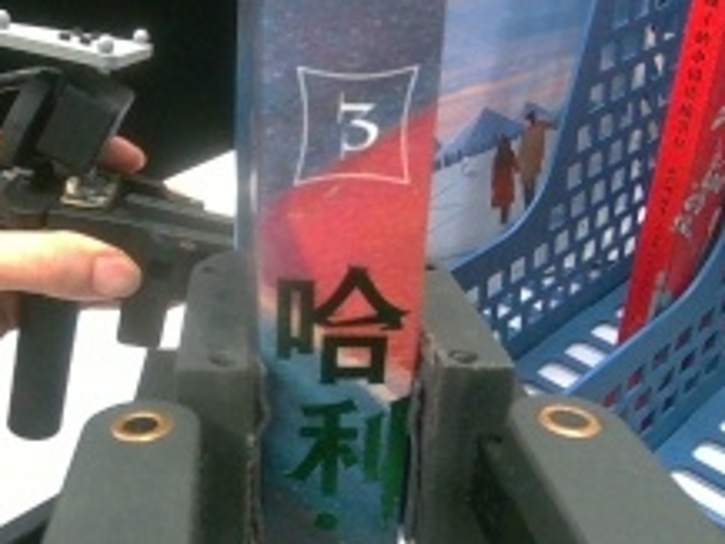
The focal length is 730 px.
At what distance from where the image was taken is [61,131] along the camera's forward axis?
0.235 meters

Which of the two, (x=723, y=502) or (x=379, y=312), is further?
(x=723, y=502)

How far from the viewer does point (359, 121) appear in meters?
0.073

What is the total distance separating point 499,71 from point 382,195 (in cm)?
34.3

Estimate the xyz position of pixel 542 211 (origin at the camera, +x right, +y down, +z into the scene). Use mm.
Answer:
(87, -30, 376)

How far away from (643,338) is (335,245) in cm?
24.9

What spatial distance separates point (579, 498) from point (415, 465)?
24mm

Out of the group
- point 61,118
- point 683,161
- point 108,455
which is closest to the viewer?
point 108,455

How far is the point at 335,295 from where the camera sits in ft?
0.255

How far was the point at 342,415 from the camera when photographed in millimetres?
82

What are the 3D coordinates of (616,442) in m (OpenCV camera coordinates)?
(0.024, 0.016, 0.074)

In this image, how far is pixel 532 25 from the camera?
0.397 metres

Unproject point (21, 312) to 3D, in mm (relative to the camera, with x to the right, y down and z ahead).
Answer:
(-134, 16, 270)

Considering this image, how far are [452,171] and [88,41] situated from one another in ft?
0.743

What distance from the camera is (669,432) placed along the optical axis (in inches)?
14.33

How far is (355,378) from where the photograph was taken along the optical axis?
81mm

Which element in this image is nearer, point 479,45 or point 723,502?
point 723,502

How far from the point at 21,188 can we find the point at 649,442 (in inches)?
11.48

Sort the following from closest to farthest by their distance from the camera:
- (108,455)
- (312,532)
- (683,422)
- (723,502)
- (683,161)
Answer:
(108,455) → (312,532) → (683,161) → (723,502) → (683,422)

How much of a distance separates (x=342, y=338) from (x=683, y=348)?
0.950 feet

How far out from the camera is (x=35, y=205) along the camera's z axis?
233 millimetres

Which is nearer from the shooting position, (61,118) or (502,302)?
(61,118)

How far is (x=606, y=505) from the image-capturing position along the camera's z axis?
64mm
